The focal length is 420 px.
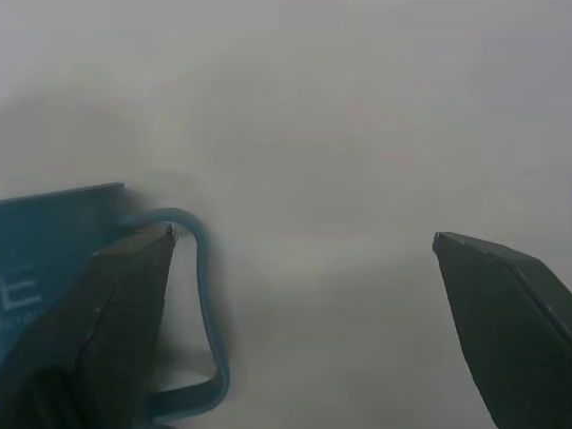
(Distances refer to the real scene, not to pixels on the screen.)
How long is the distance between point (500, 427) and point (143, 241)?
0.076m

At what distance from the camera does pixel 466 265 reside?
8.9cm

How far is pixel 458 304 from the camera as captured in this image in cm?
9.1

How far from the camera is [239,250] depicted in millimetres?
146

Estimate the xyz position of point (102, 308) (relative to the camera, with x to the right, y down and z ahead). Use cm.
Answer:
(-2.8, 1.4, 6.3)

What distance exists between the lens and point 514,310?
0.072 metres

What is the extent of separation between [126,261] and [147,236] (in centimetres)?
1.8

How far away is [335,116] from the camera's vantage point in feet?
0.437

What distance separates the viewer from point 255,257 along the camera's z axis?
145 millimetres

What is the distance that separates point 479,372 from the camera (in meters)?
0.081

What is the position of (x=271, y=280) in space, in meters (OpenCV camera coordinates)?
(-0.005, 0.023, 0.143)

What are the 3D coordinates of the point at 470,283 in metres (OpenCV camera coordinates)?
(0.038, 0.014, 0.087)

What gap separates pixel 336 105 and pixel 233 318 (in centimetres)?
8.1

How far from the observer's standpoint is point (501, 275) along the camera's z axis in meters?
0.076

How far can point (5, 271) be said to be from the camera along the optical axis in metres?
0.099

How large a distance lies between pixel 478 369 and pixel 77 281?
0.250ft
